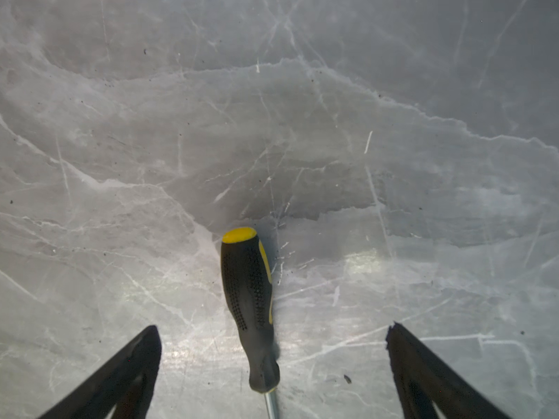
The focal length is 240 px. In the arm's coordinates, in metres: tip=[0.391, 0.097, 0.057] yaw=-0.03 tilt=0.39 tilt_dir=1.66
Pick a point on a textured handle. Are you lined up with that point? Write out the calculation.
Textured handle: at (245, 268)
Where the gripper would land: (274, 303)
Offset right in the picture: about -0.013 m
Offset up in the picture: about 0.020 m
Picture right, in the arm's axes = (cos(yaw), sin(yaw)) = (cos(-0.03), sin(-0.03)) = (1.000, -0.030)
Picture up, in the arm's axes = (-sin(yaw), cos(yaw)) = (0.030, 1.000)
Move = offset right * picture right + offset up * picture up = -0.013 * (1.000, -0.030) + 0.020 * (0.030, 1.000) = (-0.012, 0.020) m
New position = tip + move = (0.391, 0.097) + (-0.012, 0.020) = (0.379, 0.117) m
Length of the move = sqrt((-0.012)^2 + 0.020^2) = 0.023 m
Lined up (within 0.02 m)? 0.023 >= 0.02, so no
